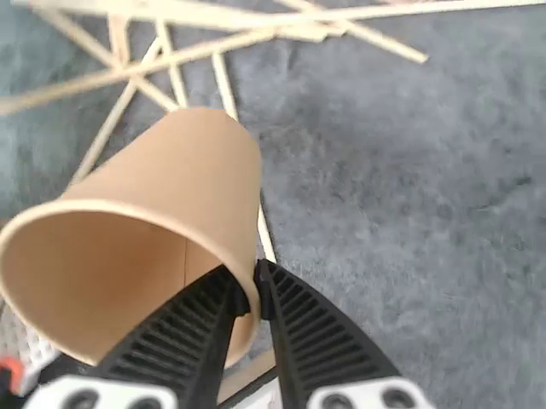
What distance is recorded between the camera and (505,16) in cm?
23.6

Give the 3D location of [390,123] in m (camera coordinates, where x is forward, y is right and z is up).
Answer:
(0.245, 0.069, 0.052)

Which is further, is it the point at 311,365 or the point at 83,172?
the point at 83,172

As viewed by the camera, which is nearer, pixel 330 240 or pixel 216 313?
pixel 216 313

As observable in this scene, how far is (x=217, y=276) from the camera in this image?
11.5 centimetres

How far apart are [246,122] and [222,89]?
0.026 meters

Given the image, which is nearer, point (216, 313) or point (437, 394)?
point (216, 313)

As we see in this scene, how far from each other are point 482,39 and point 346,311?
192 millimetres

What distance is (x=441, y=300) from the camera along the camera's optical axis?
25.1cm

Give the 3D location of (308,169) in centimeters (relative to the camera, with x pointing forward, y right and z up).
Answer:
(25.0, 1.7, 2.3)

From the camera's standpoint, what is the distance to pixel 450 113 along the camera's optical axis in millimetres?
243

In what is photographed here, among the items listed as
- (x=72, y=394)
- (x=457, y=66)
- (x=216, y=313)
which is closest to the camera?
(x=72, y=394)

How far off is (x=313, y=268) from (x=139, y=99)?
0.523 ft

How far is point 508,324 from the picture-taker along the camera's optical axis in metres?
0.250

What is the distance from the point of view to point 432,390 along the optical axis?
25.7 cm

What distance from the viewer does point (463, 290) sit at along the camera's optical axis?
0.250m

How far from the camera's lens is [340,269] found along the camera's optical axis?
254 millimetres

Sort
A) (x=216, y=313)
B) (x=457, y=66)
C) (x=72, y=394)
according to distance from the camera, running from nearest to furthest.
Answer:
(x=72, y=394) → (x=216, y=313) → (x=457, y=66)

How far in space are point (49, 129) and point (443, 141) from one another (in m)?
0.258

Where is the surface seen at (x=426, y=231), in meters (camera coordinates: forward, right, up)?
(0.248, 0.093, -0.017)

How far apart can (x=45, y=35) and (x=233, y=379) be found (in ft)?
0.857

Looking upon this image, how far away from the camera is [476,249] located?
0.811ft

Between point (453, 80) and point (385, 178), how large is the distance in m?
0.073
